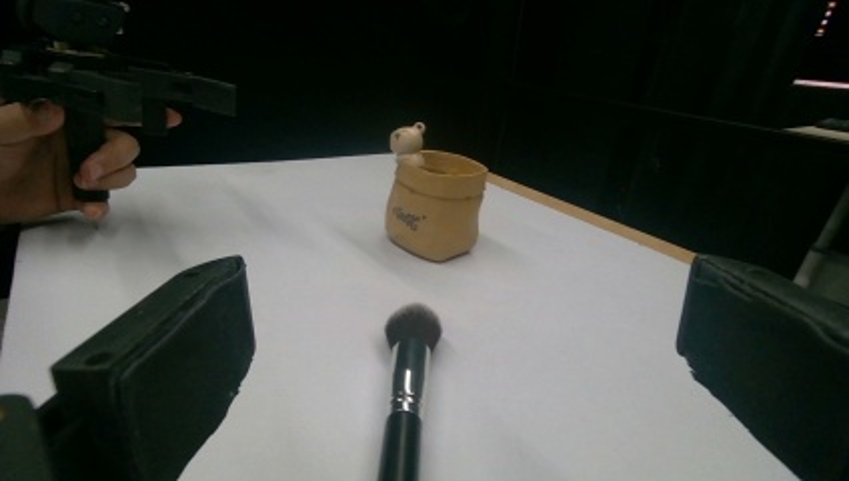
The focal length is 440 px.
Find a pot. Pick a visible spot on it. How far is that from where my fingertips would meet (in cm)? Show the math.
Where the fingertips would meet: pixel (458, 265), depth ~ 11.2 cm
Pot: pixel (433, 205), depth ~ 35.0 cm
Ahead = object depth - fingertip depth = 35.0 - 11.2 = 23.8 cm
Right of the fingertips ~ -0.1 cm
Down from the fingertips ~ -3.4 cm
Total distance = sqrt(ahead**2 + right**2 + down**2) = sqrt(23.8**2 + (-0.1)**2 + (-3.4)**2) = 24.0 cm
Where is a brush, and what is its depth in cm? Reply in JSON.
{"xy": [405, 399], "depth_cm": 20.1}
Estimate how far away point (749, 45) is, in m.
1.521
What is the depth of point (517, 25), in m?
1.366
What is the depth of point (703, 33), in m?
1.497
